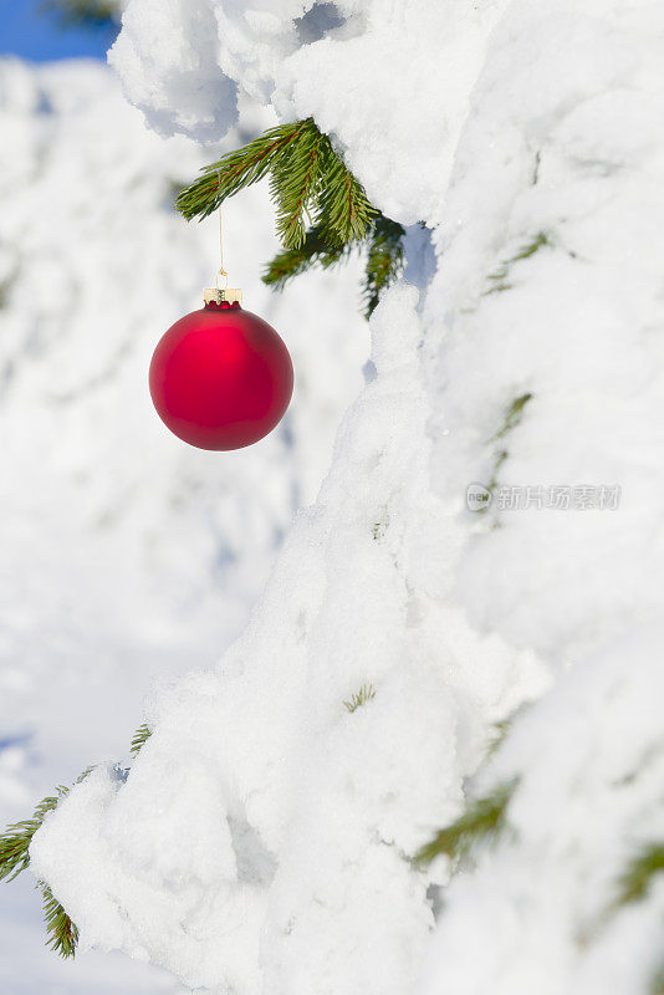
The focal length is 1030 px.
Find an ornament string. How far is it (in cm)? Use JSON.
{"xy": [220, 243], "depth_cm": 50.5}
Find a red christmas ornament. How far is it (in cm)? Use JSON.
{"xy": [220, 376], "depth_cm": 48.2}
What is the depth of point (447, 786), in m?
0.349
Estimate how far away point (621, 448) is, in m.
0.306
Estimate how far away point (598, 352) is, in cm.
31.6
